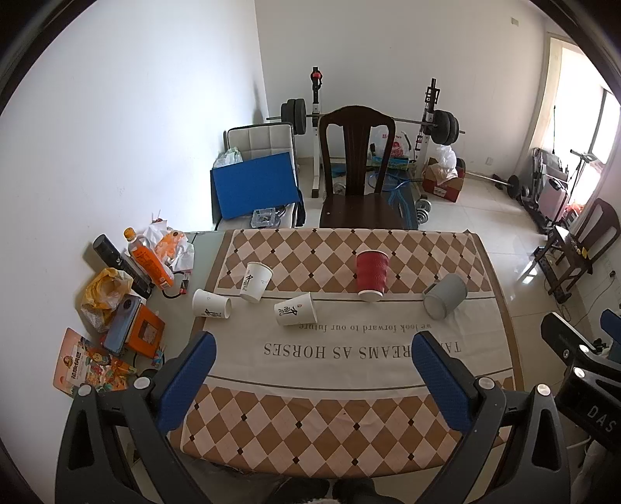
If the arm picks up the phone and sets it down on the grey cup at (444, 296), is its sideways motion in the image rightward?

yes

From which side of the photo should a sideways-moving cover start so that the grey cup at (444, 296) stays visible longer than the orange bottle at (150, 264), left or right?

left

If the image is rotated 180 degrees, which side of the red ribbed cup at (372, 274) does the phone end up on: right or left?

right

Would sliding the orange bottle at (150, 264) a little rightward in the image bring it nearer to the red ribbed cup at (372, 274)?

yes

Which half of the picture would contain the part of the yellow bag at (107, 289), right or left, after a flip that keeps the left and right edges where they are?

left

